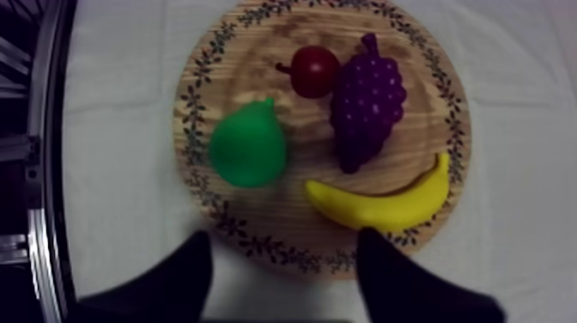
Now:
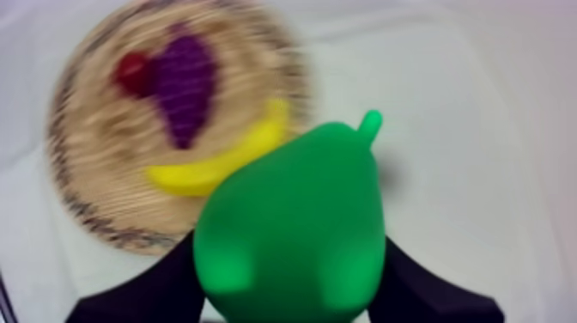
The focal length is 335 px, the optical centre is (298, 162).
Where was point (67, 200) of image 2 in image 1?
[189, 181]
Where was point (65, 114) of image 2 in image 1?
[210, 79]
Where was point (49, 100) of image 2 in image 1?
[188, 52]
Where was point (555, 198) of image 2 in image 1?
out of view
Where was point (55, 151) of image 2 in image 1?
[186, 118]
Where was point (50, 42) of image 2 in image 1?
out of view
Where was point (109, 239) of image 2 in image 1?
[234, 240]
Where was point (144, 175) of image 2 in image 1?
[294, 184]
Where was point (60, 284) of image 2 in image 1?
[147, 267]
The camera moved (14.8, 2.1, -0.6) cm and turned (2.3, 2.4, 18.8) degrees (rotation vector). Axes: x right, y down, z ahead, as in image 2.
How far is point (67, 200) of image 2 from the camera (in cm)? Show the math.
Same point in image 1: (189, 181)
Lens distortion: too large to triangulate
Estimated depth ≈ 29.1 cm
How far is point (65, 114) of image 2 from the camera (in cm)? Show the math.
Same point in image 1: (210, 79)
Lens distortion: too large to triangulate
Estimated depth ≈ 30.9 cm
